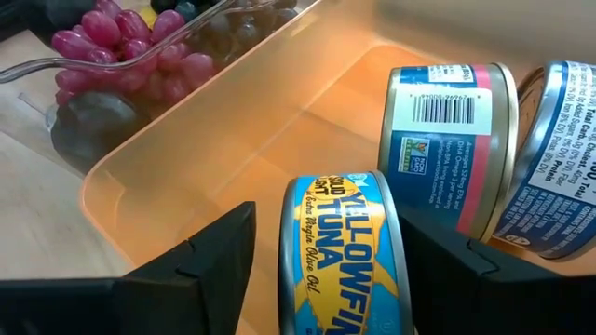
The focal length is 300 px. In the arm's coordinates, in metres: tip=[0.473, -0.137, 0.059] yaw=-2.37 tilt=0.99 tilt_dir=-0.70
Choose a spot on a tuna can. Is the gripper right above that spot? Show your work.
Tuna can: pixel (547, 223)
Where the gripper would land: (325, 216)
Offset right in the picture ≈ 0.079 m
Offset up in the picture ≈ -0.002 m
Picture right, in the arm's axes = (cos(yaw), sin(yaw)) = (cos(-2.37), sin(-2.37)) = (-0.717, -0.697)
Picture up, in the arm's axes = (-sin(yaw), cos(yaw)) = (0.697, -0.717)
Move = offset right × picture right + offset up × picture up = 0.079 × (-0.717, -0.697) + (-0.002) × (0.697, -0.717) = (-0.058, -0.054) m
Target = tip + move = (0.473, -0.137) + (-0.058, -0.054) = (0.415, -0.191) m
Distance to move = √((-0.058)² + (-0.054)²) = 0.079 m
Lined up (within 0.02 m)? 0.079 ≥ 0.02, so no
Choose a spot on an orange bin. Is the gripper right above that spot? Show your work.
Orange bin: pixel (277, 122)
Where the gripper would land: (325, 216)
Offset right in the picture ≈ -0.032 m
Offset up in the picture ≈ 0.096 m
Picture right, in the arm's axes = (cos(yaw), sin(yaw)) = (cos(-2.37), sin(-2.37)) = (-0.717, -0.697)
Picture up, in the arm's axes = (-sin(yaw), cos(yaw)) = (0.697, -0.717)
Move = offset right × picture right + offset up × picture up = -0.032 × (-0.717, -0.697) + 0.096 × (0.697, -0.717) = (0.090, -0.047) m
Target = tip + move = (0.473, -0.137) + (0.090, -0.047) = (0.563, -0.184) m
Distance to move = √(0.090² + (-0.047)²) = 0.102 m
Lined up (within 0.02 m)? 0.102 ≥ 0.02, so no
